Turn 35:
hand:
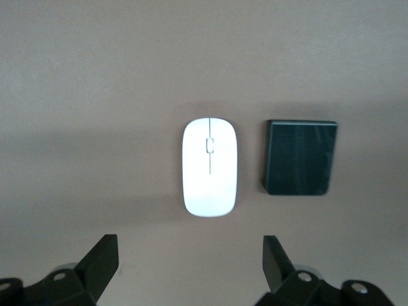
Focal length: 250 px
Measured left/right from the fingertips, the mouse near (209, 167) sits 1.4 centimetres to the right.
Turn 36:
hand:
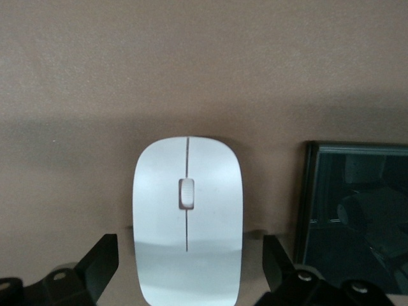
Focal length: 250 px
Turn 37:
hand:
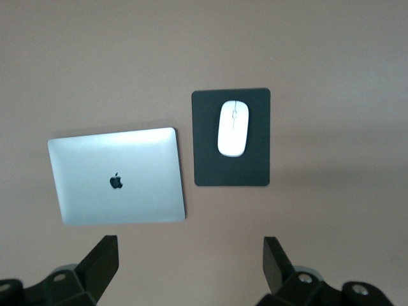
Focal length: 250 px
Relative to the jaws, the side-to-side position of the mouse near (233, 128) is 6.7 centimetres to the right.
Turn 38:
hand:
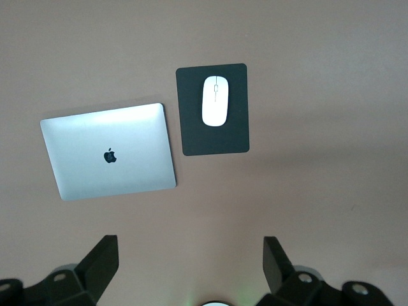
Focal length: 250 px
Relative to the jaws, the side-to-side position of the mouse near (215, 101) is 3.2 centimetres to the right.
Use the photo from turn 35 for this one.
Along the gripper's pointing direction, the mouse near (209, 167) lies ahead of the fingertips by 9.6 centimetres.
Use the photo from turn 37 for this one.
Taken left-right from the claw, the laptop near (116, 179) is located 19.7 centimetres to the left.
